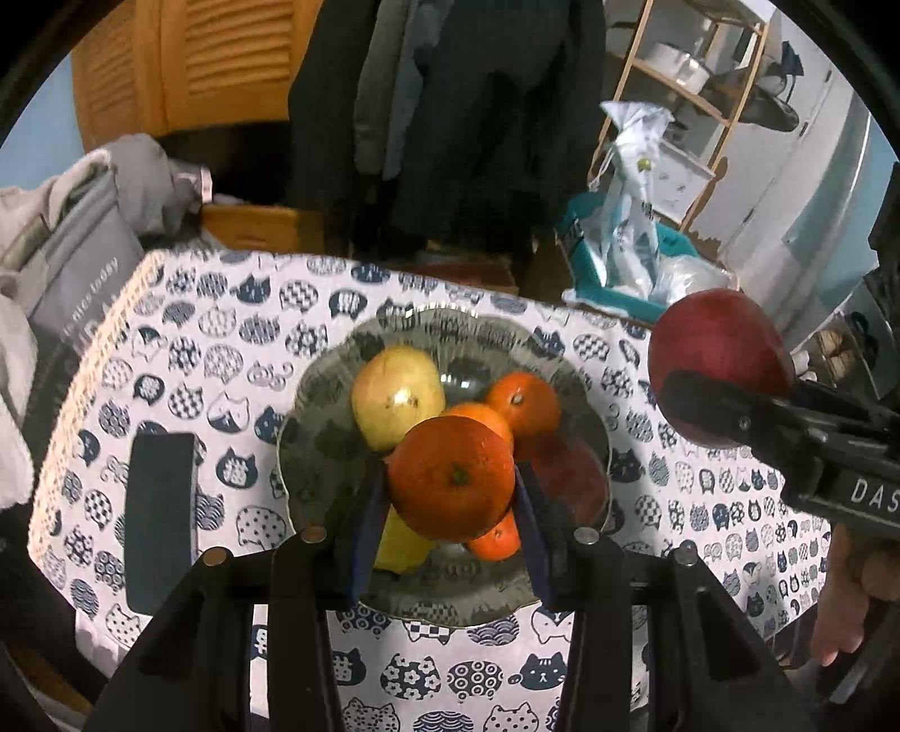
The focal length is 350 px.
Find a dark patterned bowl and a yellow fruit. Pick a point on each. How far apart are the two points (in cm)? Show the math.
Dark patterned bowl: pixel (454, 590), depth ≈ 22.4 cm
Yellow fruit: pixel (398, 392), depth ≈ 23.2 cm
Difference across the image ≈ 15.4 cm
Depth difference = 23.2 - 22.4 = 0.8 cm
Distance = √(difference across the image² + depth difference²) = √(15.4² + 0.8²) = 15.4 cm
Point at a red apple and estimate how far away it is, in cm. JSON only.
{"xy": [717, 334], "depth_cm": 9.9}
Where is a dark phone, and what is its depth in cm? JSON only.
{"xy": [161, 496], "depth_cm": 19.5}
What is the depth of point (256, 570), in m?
0.065
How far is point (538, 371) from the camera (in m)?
0.305
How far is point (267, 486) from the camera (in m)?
0.239
